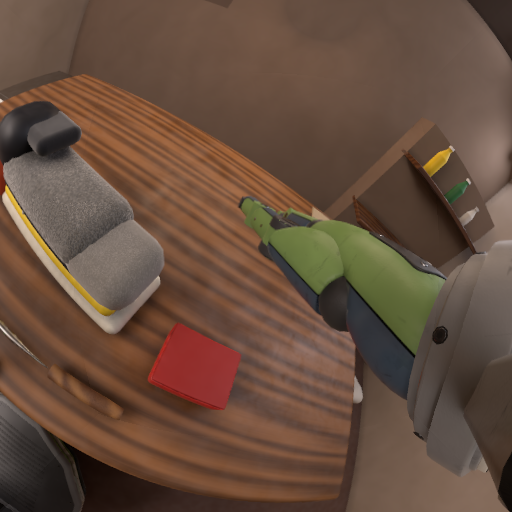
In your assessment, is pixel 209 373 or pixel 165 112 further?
pixel 165 112

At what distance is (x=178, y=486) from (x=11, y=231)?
1.870ft

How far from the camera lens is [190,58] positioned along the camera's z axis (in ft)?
3.709

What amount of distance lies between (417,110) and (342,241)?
5.405ft

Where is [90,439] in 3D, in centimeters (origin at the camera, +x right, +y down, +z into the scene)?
(-25.4, 28.1, 21.3)

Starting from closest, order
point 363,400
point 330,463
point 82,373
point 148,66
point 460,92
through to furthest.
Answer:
point 82,373 < point 330,463 < point 460,92 < point 148,66 < point 363,400

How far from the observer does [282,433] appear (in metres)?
0.380

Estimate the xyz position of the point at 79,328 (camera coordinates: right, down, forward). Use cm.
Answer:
(-29.8, 12.3, 30.2)

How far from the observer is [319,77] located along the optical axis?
1091 mm

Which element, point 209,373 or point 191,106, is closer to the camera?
point 209,373

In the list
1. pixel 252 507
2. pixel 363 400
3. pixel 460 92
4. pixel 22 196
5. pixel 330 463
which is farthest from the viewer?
pixel 363 400

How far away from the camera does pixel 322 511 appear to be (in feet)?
2.559

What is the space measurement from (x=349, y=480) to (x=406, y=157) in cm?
209.4

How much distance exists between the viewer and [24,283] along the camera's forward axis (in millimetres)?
270

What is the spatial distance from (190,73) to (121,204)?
4.974ft

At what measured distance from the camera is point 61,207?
22.6 centimetres

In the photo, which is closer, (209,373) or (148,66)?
(209,373)

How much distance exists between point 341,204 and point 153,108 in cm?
121.4

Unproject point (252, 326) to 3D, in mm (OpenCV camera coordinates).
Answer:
(-8, 155, 496)

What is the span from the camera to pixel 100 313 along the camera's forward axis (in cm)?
29.6

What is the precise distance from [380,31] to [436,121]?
2.223 ft

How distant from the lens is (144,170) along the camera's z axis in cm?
57.2

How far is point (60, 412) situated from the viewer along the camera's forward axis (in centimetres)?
20.9
